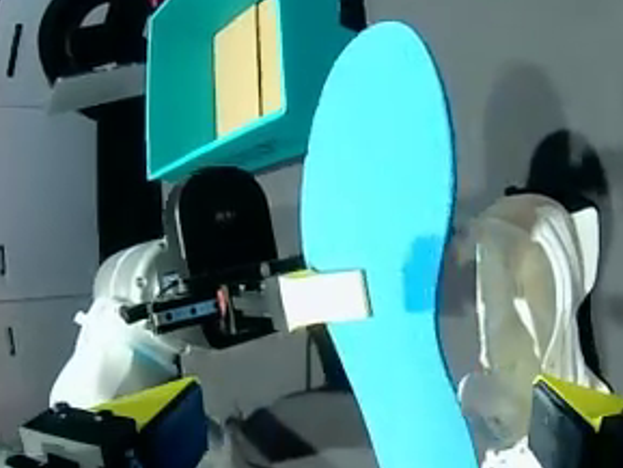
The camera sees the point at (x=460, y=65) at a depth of 0.44 m.
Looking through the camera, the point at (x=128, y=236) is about 2.62 m away.
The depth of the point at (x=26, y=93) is 2.17 m.
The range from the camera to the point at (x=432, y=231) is 0.18 m.
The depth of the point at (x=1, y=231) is 2.06 m.
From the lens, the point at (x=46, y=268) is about 2.24 m away.
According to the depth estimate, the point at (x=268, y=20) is 0.68 m from the camera.
